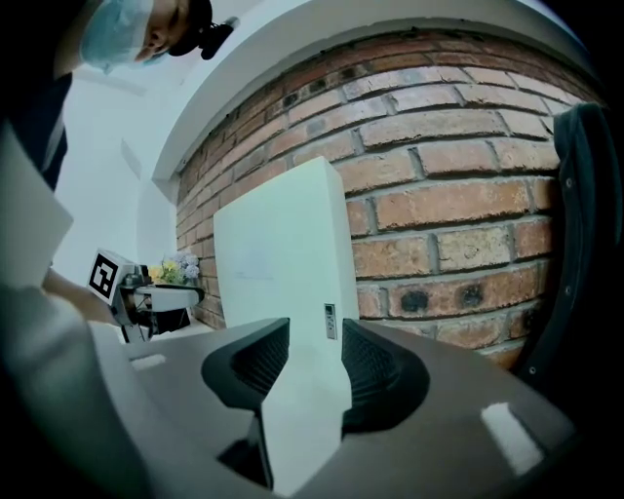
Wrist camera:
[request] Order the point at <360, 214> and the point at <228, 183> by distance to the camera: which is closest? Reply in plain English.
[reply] Pretty sure it's the point at <360, 214>.
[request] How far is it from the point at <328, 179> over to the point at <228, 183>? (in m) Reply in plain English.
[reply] They're about 0.319 m apart.
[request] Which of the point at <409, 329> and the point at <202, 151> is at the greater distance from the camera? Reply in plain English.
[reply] The point at <202, 151> is farther.
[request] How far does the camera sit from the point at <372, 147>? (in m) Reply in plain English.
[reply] The depth is 0.177 m.
